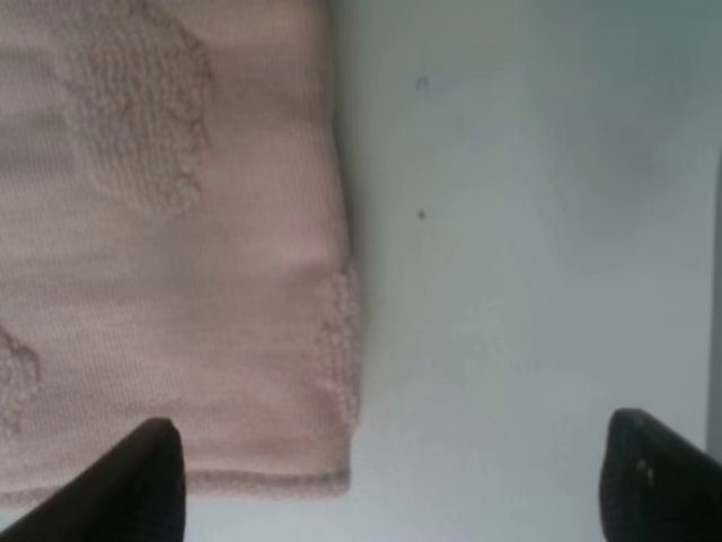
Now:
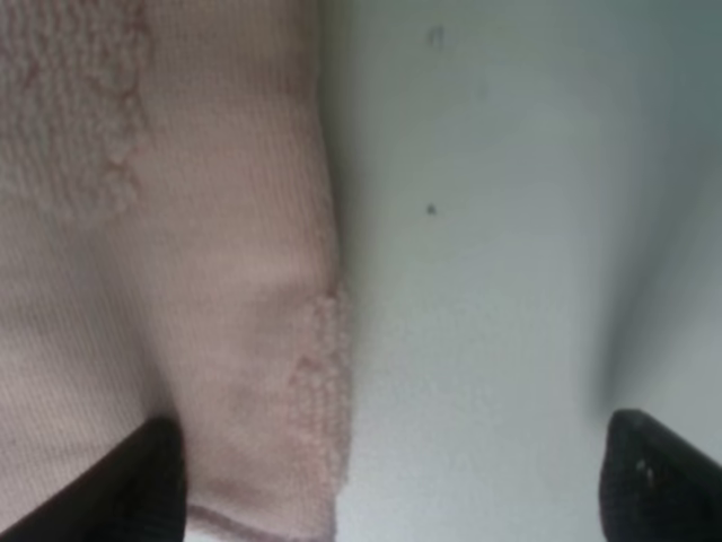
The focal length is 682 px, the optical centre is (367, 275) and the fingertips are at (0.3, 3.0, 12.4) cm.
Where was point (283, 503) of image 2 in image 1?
[316, 443]
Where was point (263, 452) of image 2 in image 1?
[296, 403]
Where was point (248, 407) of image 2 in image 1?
[282, 366]
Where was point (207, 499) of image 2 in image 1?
[239, 460]
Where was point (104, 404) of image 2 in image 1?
[162, 369]
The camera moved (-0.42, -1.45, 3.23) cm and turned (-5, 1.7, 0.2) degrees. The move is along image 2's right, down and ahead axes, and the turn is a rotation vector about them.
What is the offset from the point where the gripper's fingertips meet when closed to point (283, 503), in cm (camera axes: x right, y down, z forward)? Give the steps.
Same point in image 1: (316, 443)
Lens distortion: small
With the camera's turn undone = (316, 443) rotated by (5, -1.7, -0.2) degrees = (297, 382)
Shift in y = 382 - 503 = -121 px
Pixels from centre = 382 - 275 = 107 px
Depth = (focal length * move down - pixels from centre * move ahead) / shift = (682 * (-1.45) - 107 * 3.23) / (-121) = (-988.9 - 345.61) / (-121) = -1334.51 / (-121) = 11.0 cm
Right of the camera = (x - centre x) * depth / focal length = (283 - 367) * 11.0 / 682 = -1.4 cm
Down from the camera = (y - centre y) * depth / focal length = (503 - 275) * 11.0 / 682 = 3.7 cm
Offset = (right, down, depth) - fingertips = (-1.4, 3.7, 11.0) - (0.3, 3.0, 12.4) = (-1.7, 0.7, -1.4) cm
Between the fingers? yes
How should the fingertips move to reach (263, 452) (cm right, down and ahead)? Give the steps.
Same point in image 1: (296, 403)
Lens distortion: small
With the camera's turn undone = (296, 403) rotated by (5, -1.7, -0.2) degrees = (277, 343)
Shift in y = 343 - 452 = -109 px
Pixels from centre = 343 - 275 = 68 px
Depth = (focal length * move down - pixels from centre * move ahead) / shift = (682 * (-1.45) - 68 * 3.23) / (-109) = (-988.9 - 219.64) / (-109) = -1208.54 / (-109) = 11.1 cm
Right of the camera = (x - centre x) * depth / focal length = (263 - 367) * 11.1 / 682 = -1.7 cm
Down from the camera = (y - centre y) * depth / focal length = (452 - 275) * 11.1 / 682 = 2.9 cm
Offset = (right, down, depth) - fingertips = (-1.7, 2.9, 11.1) - (0.3, 3.0, 12.4) = (-2.0, -0.1, -1.3) cm
Between the fingers? maybe
